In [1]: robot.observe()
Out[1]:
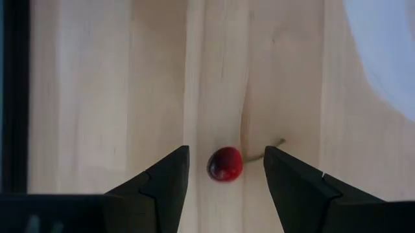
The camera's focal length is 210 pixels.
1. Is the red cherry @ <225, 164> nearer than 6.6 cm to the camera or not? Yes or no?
no
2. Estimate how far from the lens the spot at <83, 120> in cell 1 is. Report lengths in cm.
15.7
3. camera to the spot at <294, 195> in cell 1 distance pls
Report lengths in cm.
7.6
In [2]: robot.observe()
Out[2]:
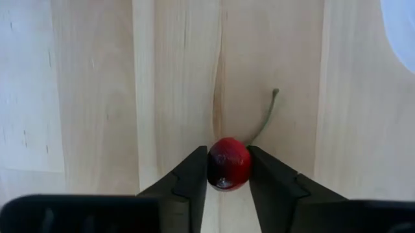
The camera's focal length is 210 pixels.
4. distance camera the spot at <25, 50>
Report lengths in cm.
10.4
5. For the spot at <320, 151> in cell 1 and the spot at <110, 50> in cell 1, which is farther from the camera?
spot at <110, 50> in cell 1
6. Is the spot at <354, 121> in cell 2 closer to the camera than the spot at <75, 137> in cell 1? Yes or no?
yes
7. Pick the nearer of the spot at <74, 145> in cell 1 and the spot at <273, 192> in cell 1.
spot at <273, 192> in cell 1
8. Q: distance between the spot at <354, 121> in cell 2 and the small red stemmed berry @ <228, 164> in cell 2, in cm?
5.7
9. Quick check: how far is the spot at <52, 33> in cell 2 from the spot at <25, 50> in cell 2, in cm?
1.7
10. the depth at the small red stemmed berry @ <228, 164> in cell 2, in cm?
8.7
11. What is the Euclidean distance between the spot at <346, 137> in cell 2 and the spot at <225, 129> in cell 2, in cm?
5.3
